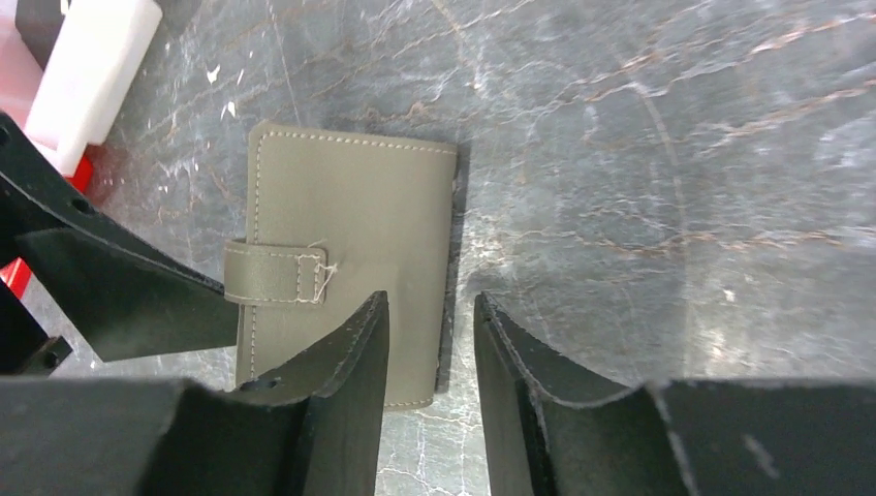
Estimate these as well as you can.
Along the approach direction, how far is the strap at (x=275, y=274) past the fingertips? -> 0.9 cm
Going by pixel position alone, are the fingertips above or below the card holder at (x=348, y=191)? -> below
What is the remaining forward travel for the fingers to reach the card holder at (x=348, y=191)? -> 3.6 cm
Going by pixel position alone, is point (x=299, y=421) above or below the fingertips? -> below
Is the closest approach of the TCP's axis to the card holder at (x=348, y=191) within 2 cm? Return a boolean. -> false
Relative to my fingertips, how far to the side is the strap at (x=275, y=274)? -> left 5.4 cm
